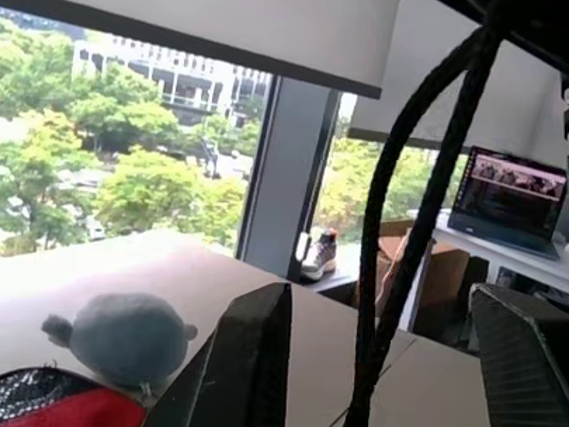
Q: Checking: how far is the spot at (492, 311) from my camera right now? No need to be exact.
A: 0.10 m
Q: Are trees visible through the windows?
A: Yes, they are.
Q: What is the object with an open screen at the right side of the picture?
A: The object is a laptop computer.
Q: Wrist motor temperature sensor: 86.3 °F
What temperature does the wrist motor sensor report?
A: The wrist motor sensor reports a temperature of 86.3 °F.
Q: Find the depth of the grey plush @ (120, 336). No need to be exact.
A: 0.39 m
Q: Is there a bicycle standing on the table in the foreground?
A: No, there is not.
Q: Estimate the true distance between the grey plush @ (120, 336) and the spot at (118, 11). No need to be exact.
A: 0.48 m
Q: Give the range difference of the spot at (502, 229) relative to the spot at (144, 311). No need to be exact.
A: 0.61 m
